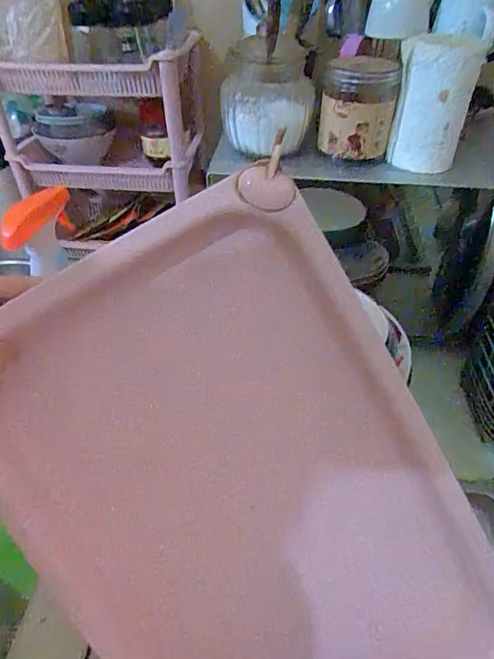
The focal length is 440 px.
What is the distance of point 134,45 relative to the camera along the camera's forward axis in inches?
24.62

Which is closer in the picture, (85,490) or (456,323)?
(85,490)

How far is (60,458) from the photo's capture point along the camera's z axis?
321 mm

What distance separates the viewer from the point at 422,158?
0.518 metres

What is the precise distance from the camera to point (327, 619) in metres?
0.373

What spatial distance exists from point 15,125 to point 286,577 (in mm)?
798

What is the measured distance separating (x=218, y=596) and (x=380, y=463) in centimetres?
17.1

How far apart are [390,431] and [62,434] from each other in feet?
0.805

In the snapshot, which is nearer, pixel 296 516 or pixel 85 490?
pixel 85 490

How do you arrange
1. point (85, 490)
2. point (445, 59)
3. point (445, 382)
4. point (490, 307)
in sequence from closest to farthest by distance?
point (85, 490), point (445, 59), point (490, 307), point (445, 382)

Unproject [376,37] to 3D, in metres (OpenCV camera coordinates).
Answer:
(0.160, -0.361, 0.546)

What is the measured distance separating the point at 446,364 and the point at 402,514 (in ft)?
1.194

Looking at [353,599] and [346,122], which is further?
[346,122]

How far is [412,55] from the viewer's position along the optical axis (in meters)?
0.477

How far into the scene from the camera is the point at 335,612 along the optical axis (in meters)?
0.372

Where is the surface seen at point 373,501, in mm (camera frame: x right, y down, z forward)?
(103, 141, 360)

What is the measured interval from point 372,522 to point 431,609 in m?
0.083

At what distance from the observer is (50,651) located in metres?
0.398

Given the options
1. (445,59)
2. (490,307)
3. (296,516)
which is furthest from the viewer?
(490,307)

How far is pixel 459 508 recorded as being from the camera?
345 mm

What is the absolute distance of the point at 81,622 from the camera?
323 mm

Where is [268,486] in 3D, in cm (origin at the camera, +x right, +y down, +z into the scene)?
(1.8, 12.9, 36.2)

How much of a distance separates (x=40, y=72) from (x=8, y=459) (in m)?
0.556
